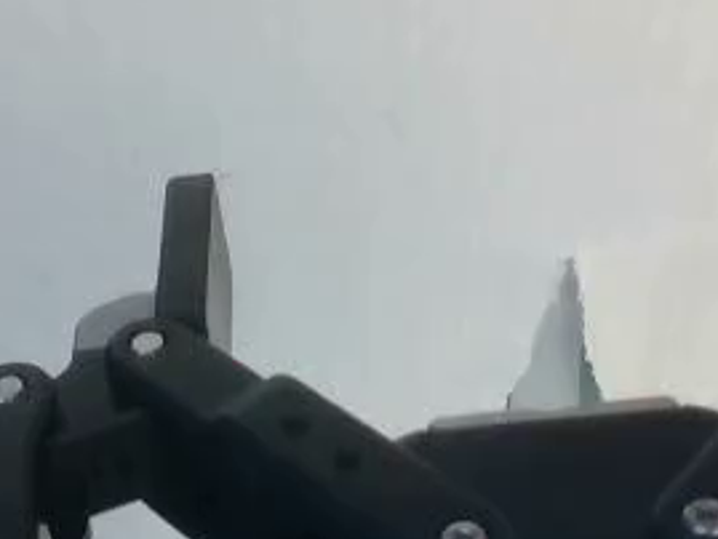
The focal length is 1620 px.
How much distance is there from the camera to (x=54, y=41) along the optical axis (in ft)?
2.06

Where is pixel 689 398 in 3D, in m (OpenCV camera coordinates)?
(0.152, 0.060, 0.754)

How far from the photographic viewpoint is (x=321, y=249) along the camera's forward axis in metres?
0.70

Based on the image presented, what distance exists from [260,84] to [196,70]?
2.6 centimetres

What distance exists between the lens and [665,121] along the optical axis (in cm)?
65.1

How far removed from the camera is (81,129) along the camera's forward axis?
0.66m

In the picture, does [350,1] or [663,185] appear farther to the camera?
[663,185]

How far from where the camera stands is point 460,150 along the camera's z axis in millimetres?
662

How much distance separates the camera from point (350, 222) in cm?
68.6

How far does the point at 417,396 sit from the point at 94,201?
182 millimetres

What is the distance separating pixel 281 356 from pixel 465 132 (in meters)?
0.15

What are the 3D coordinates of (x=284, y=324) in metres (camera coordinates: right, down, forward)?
(-0.033, 0.024, 0.727)

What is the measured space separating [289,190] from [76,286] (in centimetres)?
11.0

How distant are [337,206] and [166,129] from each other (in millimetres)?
79

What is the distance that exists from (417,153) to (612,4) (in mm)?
98

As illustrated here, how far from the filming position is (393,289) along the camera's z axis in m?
0.71

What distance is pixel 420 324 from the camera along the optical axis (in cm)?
72.6

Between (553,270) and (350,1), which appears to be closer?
(350,1)

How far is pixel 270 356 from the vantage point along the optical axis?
74.0 cm

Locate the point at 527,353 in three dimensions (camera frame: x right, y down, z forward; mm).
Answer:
(76, 38, 739)

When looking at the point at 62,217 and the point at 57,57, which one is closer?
the point at 57,57
